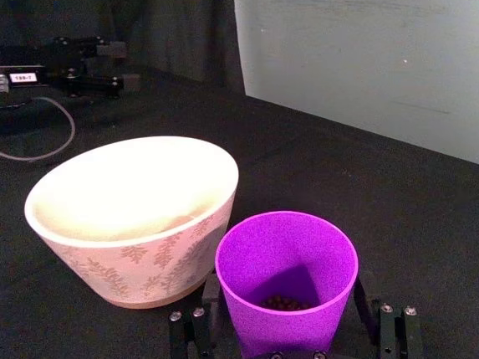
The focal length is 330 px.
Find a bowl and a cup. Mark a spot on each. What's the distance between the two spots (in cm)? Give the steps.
Bowl: at (125, 191), depth ~ 27.4 cm
Cup: at (288, 275), depth ~ 16.5 cm
Gap across the image ~ 13.3 cm
Depth gap = 27.4 - 16.5 = 10.9 cm
Total distance = sqrt(gap across the image**2 + depth gap**2) = sqrt(13.3**2 + 10.9**2) = 17.2 cm
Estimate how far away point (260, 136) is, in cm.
45.9
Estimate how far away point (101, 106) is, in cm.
56.6
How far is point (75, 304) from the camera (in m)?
0.227
